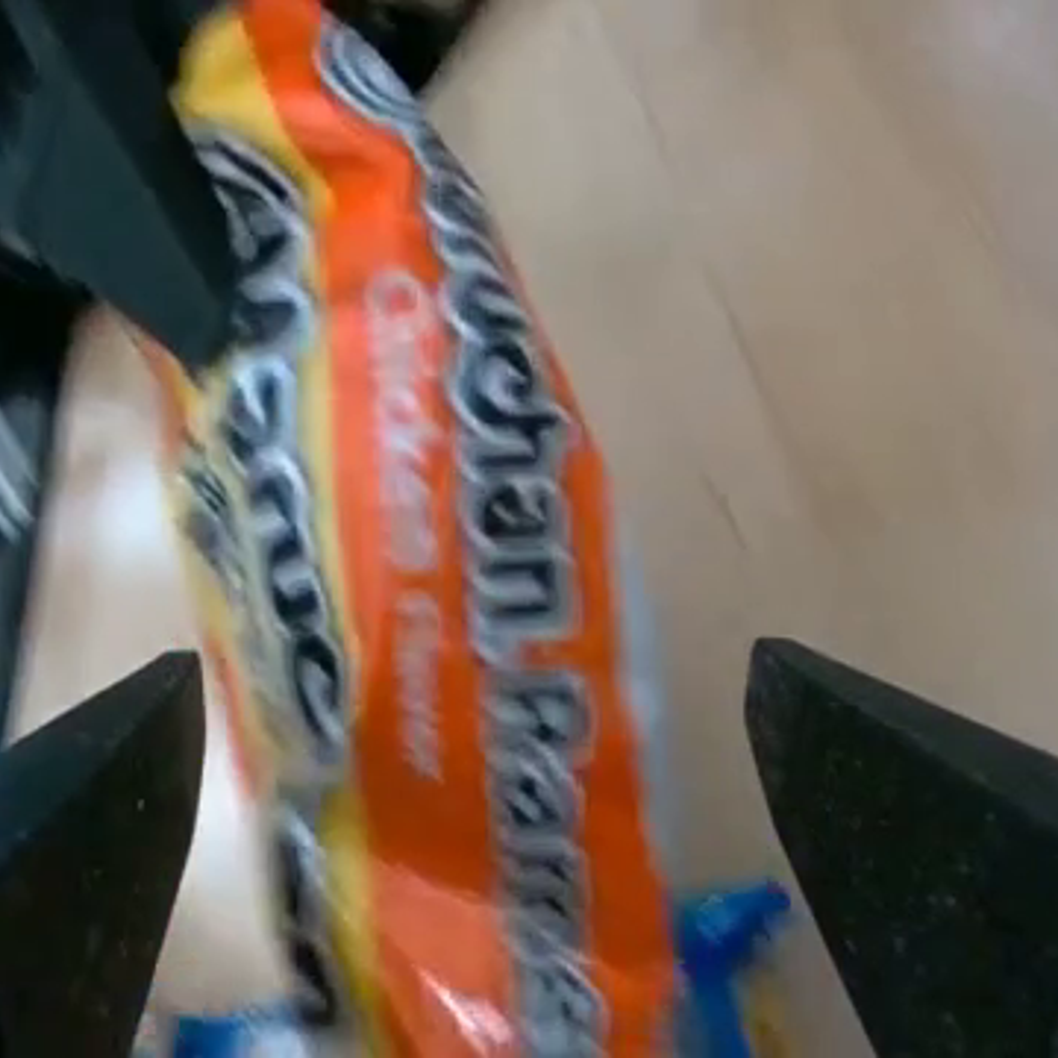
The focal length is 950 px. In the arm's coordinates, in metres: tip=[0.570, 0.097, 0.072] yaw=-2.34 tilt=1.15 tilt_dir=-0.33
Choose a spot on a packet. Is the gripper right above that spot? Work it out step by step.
Packet: pixel (386, 483)
Spot straight below the gripper: (481, 689)
Error right in the picture ≈ 0.007 m, after correcting for the viewing angle (in raw pixels, the point is left of the landing spot)
Error up in the picture ≈ 0.013 m
Picture right, in the arm's axes = (cos(yaw), sin(yaw)) = (cos(-2.34), sin(-2.34)) = (-0.696, -0.718)
Picture up, in the arm's axes = (-sin(yaw), cos(yaw)) = (0.718, -0.696)
Move = error right × picture right + error up × picture up = 0.007 × (-0.696, -0.718) + 0.013 × (0.718, -0.696) = (0.004, -0.014) m
Goal = tip + move = (0.570, 0.097) + (0.004, -0.014) = (0.574, 0.083) m
Distance to move = √(0.004² + (-0.014)²) = 0.015 m
Lined up (within 0.02 m)? 0.015 < 0.02, so yes
